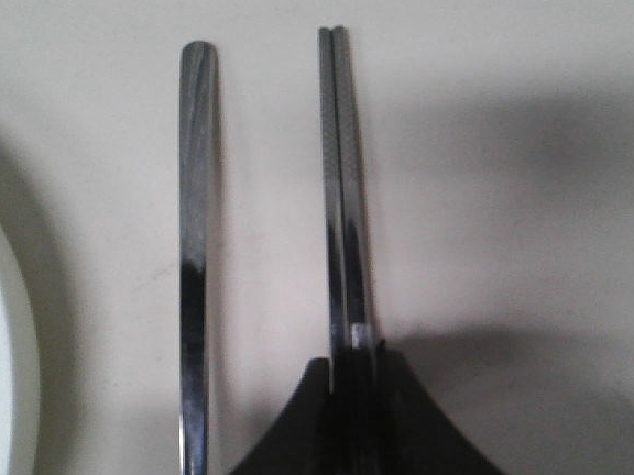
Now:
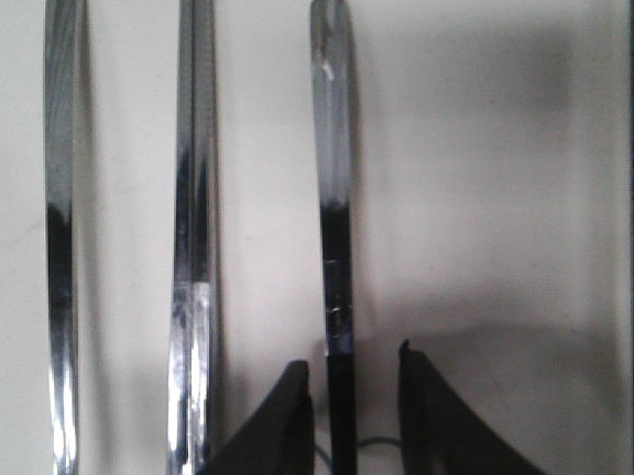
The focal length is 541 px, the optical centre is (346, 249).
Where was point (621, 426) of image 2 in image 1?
out of view
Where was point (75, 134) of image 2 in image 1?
[207, 184]
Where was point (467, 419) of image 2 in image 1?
on the gripper
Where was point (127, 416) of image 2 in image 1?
hidden
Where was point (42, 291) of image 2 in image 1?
[172, 336]
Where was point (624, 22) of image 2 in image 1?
out of view
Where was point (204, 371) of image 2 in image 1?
hidden
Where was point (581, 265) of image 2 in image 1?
out of view
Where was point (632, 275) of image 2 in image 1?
out of view
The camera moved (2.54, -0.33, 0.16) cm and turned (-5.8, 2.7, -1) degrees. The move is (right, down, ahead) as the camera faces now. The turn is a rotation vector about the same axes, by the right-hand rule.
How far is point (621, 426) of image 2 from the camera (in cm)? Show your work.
Match in image 1: out of view, so can't triangulate
Depth by eye ~ 12.3 cm
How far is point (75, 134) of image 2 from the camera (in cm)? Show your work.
Match in image 1: (207, 184)
Lens distortion: small
With the camera's turn undone = (207, 184) rotated by (5.8, -2.7, 1) degrees = (178, 124)
Parallax in x = 178 - 75 = 103 px
Pixels from centre = 178 - 346 = -168 px
Depth = (focal length * move right - pixels from centre * move ahead) / parallax = (541 * 2.54 - (-168) * 0.16) / 103 = (1374.14 - (-26.88)) / 103 = 1401.02 / 103 = 13.6 cm
